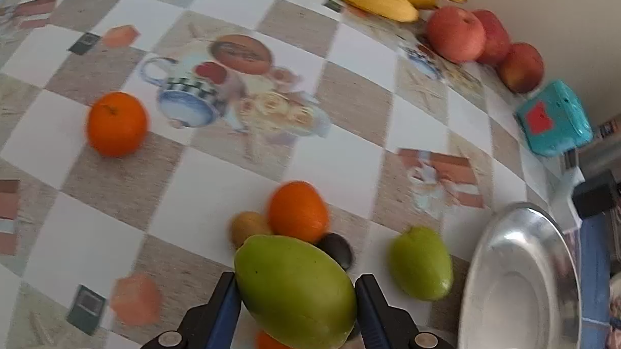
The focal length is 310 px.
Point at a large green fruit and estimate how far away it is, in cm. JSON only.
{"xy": [301, 297], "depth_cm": 9.9}
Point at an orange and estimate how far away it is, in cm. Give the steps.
Pixel: (298, 212)
Endpoints: (269, 202), (328, 217)
Span in pixels = √((328 − 269)² + (217 − 202)²) = 61 px
Real span ≈ 3.3 cm
Depth = focal length × real span ÷ span in pixels = 310 × 3.3 ÷ 61 = 16.8 cm
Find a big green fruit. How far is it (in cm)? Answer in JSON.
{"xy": [419, 260], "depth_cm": 17.5}
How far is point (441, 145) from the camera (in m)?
0.255
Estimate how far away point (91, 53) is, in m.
0.186
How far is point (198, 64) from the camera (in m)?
0.209
